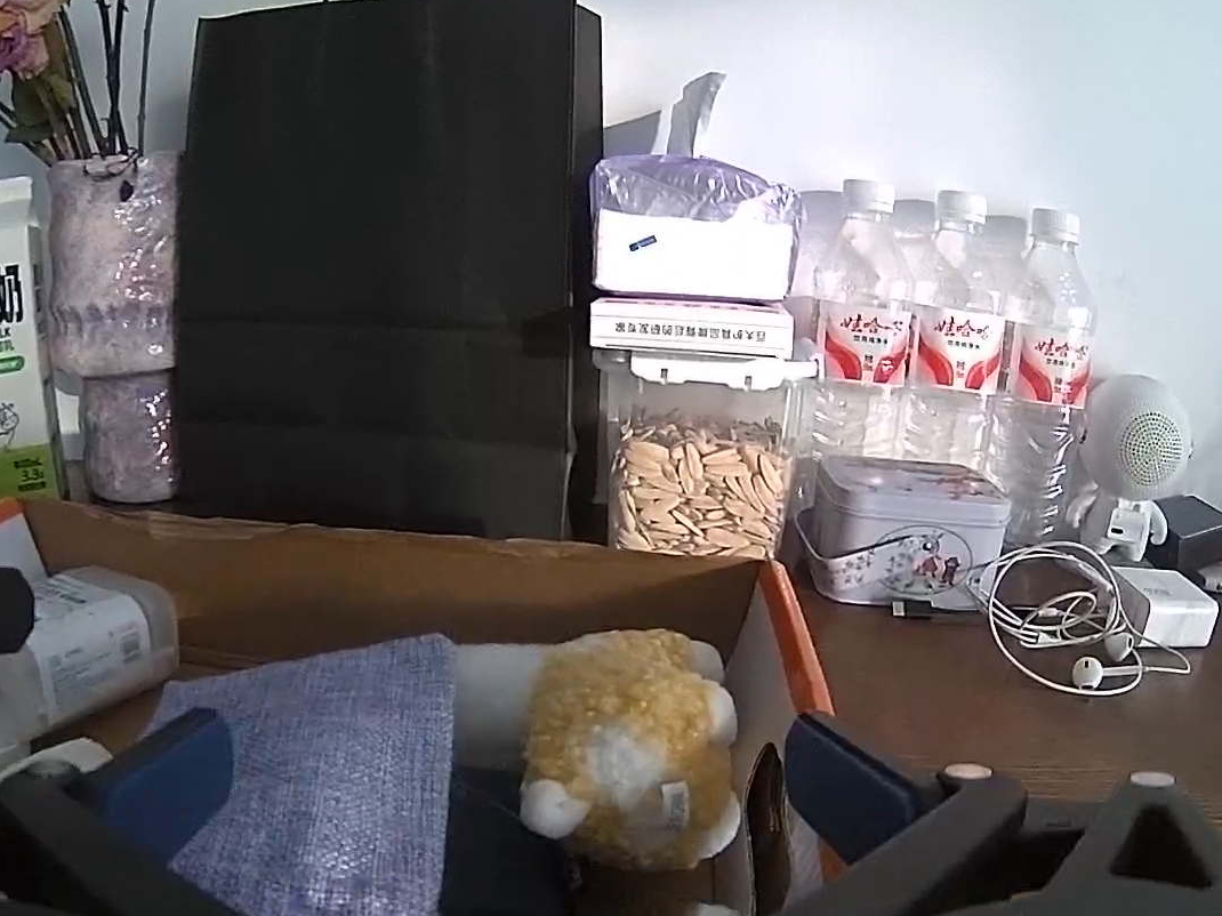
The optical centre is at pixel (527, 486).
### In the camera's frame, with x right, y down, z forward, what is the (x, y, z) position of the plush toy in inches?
(1.1, 2.2, 7.7)

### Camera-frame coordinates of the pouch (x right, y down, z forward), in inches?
(-1.8, 2.4, 7.8)

